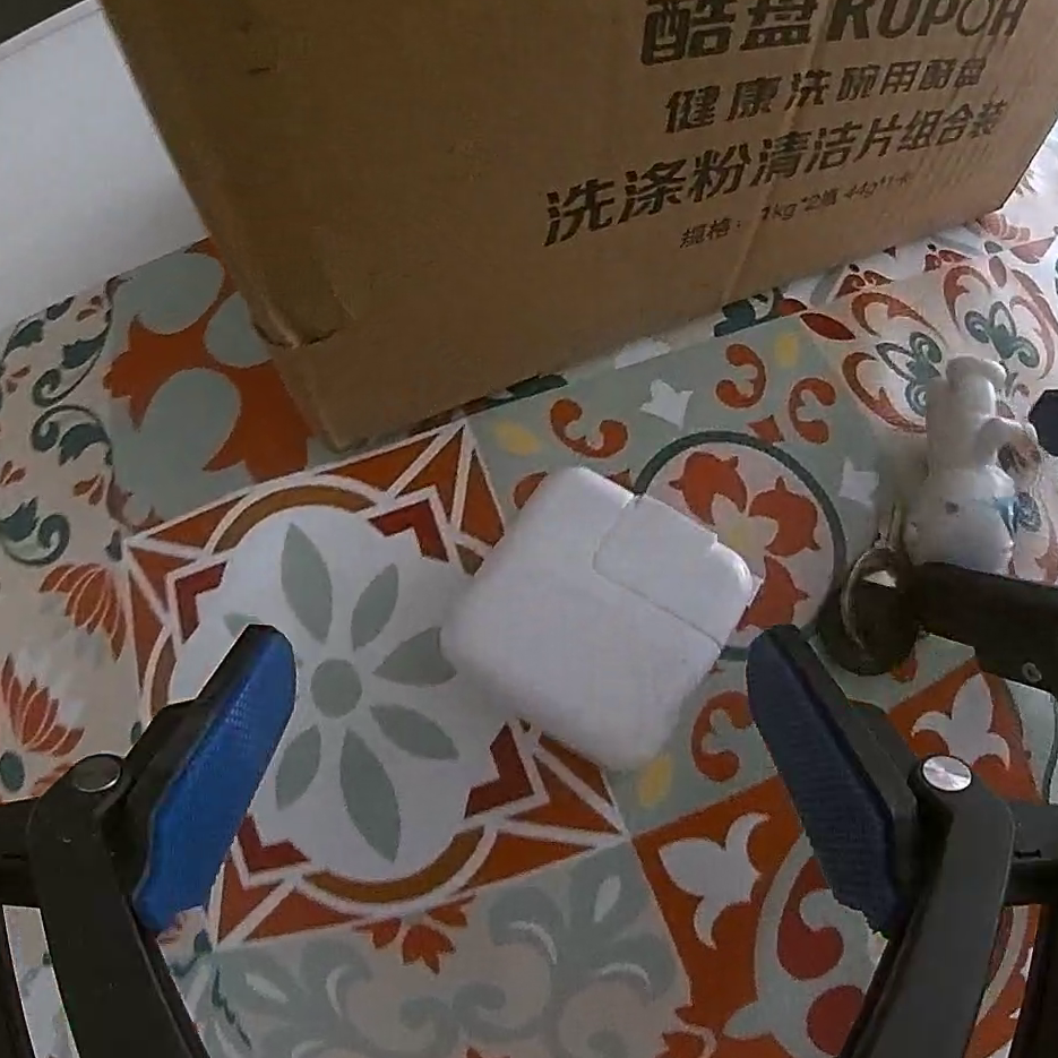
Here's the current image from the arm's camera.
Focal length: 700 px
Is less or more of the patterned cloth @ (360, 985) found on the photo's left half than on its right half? More.
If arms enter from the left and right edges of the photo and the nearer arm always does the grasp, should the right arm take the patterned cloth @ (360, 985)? No.
